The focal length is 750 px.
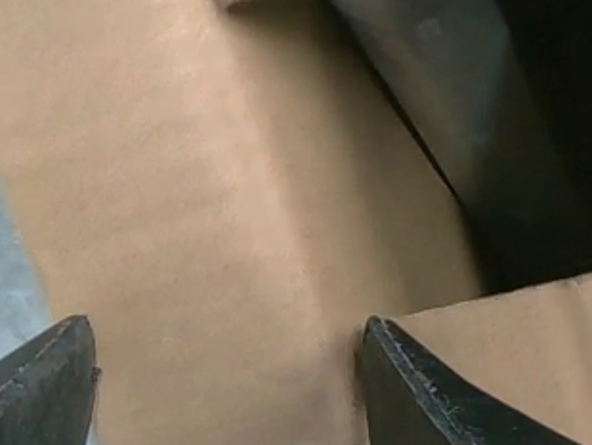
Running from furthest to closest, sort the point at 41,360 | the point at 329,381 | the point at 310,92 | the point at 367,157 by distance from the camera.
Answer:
1. the point at 367,157
2. the point at 310,92
3. the point at 329,381
4. the point at 41,360

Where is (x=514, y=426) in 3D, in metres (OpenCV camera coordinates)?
(0.026, 0.024, 0.090)

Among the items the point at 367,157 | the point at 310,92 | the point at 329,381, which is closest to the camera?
the point at 329,381

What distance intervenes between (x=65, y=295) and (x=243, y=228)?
0.124 ft

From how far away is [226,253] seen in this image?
0.143 metres

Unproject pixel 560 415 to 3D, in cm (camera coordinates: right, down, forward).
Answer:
(4.8, 3.5, 13.8)

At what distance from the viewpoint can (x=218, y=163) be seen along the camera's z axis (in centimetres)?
14.3

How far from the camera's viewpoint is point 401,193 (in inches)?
8.12

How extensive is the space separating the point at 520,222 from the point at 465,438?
0.588ft

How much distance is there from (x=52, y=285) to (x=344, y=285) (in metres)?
0.059

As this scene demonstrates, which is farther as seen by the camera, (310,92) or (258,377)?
(310,92)

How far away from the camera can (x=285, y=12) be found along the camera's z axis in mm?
169

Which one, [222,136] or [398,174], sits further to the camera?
[398,174]

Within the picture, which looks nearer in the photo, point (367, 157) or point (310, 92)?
point (310, 92)

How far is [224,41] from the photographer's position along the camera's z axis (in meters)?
0.145

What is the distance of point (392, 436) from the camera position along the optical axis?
4.61 inches

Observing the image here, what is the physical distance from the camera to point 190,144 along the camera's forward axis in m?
0.143

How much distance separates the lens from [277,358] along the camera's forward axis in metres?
0.143

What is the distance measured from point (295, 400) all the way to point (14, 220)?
0.216 feet

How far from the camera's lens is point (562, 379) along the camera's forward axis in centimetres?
13.8

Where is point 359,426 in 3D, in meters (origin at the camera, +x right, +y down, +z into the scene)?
(0.012, 0.039, 0.144)

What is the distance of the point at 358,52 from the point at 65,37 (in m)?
0.086

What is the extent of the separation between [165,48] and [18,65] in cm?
3.0
